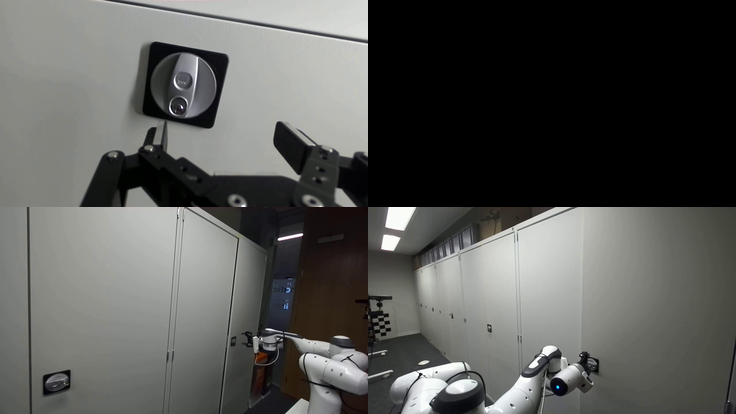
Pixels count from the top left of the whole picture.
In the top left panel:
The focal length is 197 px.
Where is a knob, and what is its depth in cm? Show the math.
Position in the image: (184, 83)
Edges: (159, 61), (206, 109)
Size in pixels = sqrt((206 - 159)**2 + (109 - 61)**2) = 67 px
Real size ~ 7.9 cm
Depth = focal length * real size / size in pixels = 197 * 7.9 / 67 = 23.2 cm
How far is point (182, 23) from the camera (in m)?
0.227
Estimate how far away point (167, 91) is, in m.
0.237
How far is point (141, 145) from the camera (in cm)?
26.6
